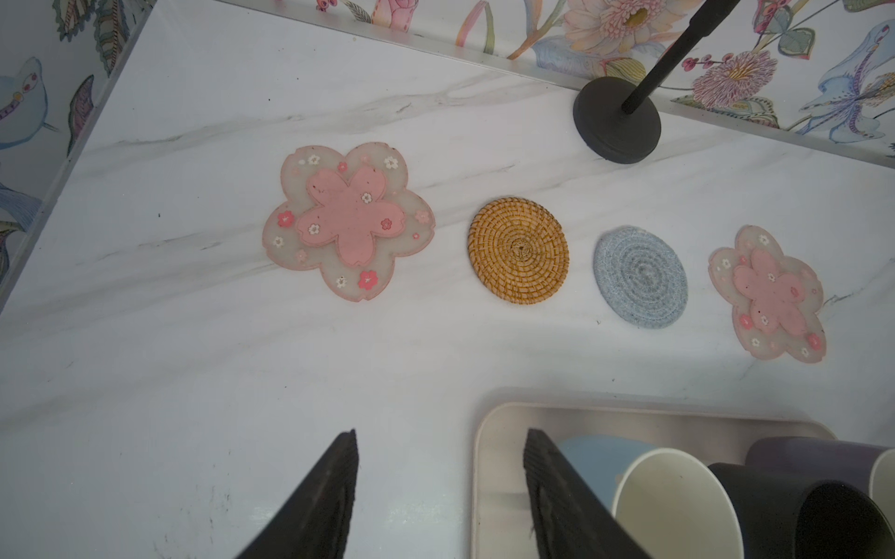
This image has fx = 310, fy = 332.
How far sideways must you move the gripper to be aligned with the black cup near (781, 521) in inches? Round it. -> Right 8 inches
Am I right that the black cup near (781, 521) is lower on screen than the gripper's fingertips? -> Yes
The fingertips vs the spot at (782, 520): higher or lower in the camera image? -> Higher
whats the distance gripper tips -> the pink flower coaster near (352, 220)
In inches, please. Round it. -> 9 inches
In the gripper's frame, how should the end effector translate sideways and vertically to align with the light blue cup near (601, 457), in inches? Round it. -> Right 4 inches, then down 4 inches
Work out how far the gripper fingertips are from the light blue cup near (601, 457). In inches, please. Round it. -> 6 inches
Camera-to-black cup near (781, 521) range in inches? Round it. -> 8 inches
